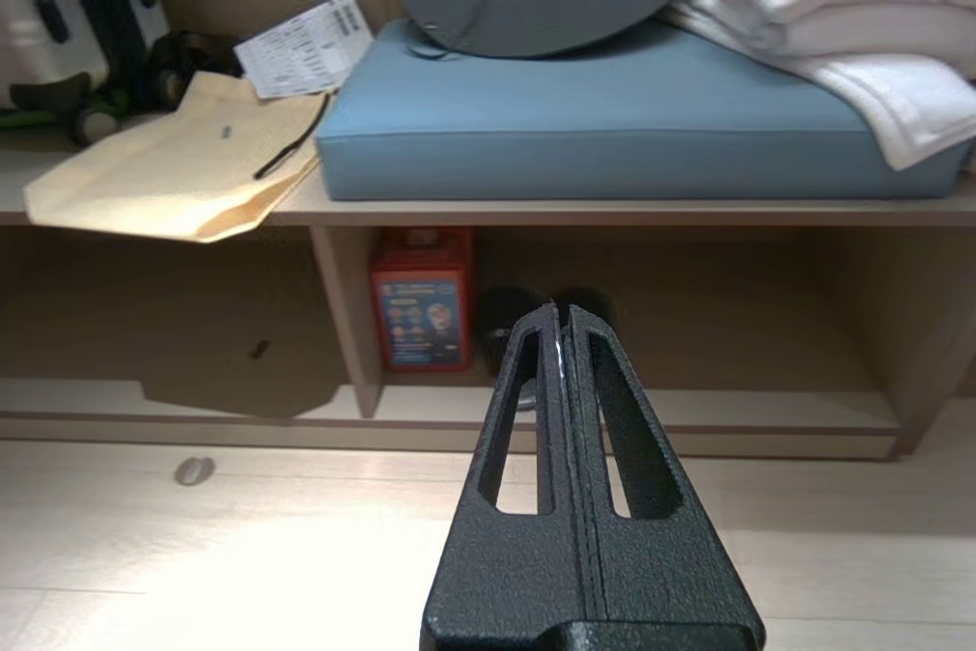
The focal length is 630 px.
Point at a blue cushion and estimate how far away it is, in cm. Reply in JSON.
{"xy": [647, 117], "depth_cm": 68.0}
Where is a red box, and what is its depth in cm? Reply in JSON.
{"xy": [424, 257], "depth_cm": 93.0}
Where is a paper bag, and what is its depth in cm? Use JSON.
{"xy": [158, 182], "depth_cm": 75.5}
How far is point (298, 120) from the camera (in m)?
0.915
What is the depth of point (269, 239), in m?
1.293
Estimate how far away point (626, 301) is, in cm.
113.8
